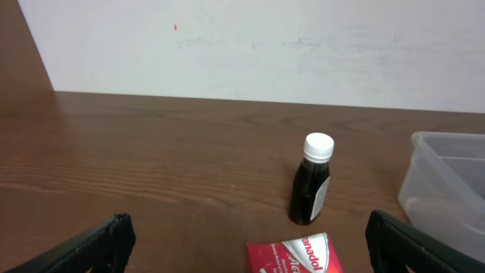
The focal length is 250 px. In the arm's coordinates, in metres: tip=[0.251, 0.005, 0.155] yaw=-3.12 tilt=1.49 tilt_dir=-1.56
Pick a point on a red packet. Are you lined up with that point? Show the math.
Red packet: pixel (301, 255)
Where the gripper would land, going straight down: below the image
Offset right in the image ≈ 0.061 m
Offset up in the image ≈ 0.076 m
Image right, in the arm's axes = (cos(yaw), sin(yaw)) = (cos(-3.12), sin(-3.12)) = (-1.000, -0.022)
Image up, in the arm's axes = (-sin(yaw), cos(yaw)) = (0.022, -1.000)
Move = offset right × image right + offset up × image up = 0.061 × (-1.000, -0.022) + 0.076 × (0.022, -1.000) = (-0.059, -0.077) m
Target = tip + move = (0.251, 0.005) + (-0.059, -0.077) = (0.192, -0.072) m
Distance to move = √((-0.059)² + (-0.077)²) = 0.097 m
Lined up (within 0.02 m)? 0.097 ≥ 0.02, so no
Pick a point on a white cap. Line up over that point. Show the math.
White cap: pixel (319, 142)
Where the gripper would land, going straight down: below the image
Offset right in the image ≈ 0.081 m
Offset up in the image ≈ 0.152 m
Image right, in the arm's axes = (cos(yaw), sin(yaw)) = (cos(-3.12), sin(-3.12)) = (-1.000, -0.022)
Image up, in the arm's axes = (-sin(yaw), cos(yaw)) = (0.022, -1.000)
Move = offset right × image right + offset up × image up = 0.081 × (-1.000, -0.022) + 0.152 × (0.022, -1.000) = (-0.078, -0.154) m
Target = tip + move = (0.251, 0.005) + (-0.078, -0.154) = (0.173, -0.149) m
Distance to move = √((-0.078)² + (-0.154)²) = 0.173 m
Lined up already (within 0.02 m)? 0.173 ≥ 0.02, so no
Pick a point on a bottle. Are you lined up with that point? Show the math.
Bottle: pixel (312, 177)
Where the gripper would land, going straight down: below the image
Offset right in the image ≈ 0.079 m
Offset up in the image ≈ 0.143 m
Image right, in the arm's axes = (cos(yaw), sin(yaw)) = (cos(-3.12), sin(-3.12)) = (-1.000, -0.022)
Image up, in the arm's axes = (-sin(yaw), cos(yaw)) = (0.022, -1.000)
Move = offset right × image right + offset up × image up = 0.079 × (-1.000, -0.022) + 0.143 × (0.022, -1.000) = (-0.076, -0.145) m
Target = tip + move = (0.251, 0.005) + (-0.076, -0.145) = (0.175, -0.140) m
Distance to move = √((-0.076)² + (-0.145)²) = 0.164 m
Lined up (within 0.02 m)? 0.164 ≥ 0.02, so no
